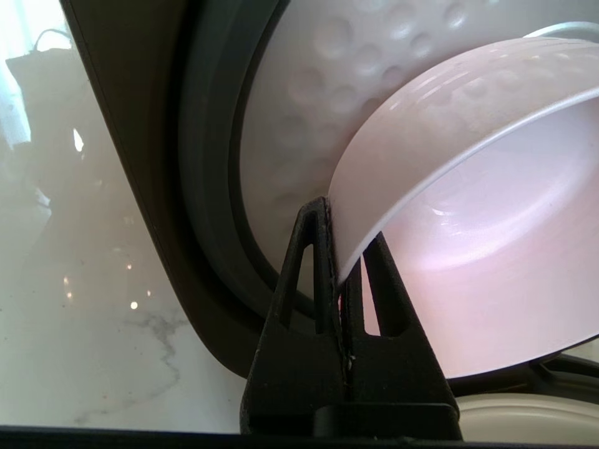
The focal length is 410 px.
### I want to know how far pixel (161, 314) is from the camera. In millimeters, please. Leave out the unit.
316

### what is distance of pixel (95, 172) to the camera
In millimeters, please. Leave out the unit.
275

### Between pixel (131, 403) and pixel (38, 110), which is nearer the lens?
pixel (38, 110)

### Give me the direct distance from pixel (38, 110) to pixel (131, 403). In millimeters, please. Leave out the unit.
233

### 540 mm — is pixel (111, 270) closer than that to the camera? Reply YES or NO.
YES.

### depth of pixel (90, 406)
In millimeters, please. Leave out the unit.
315

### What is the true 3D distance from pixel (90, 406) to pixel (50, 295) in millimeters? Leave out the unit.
99

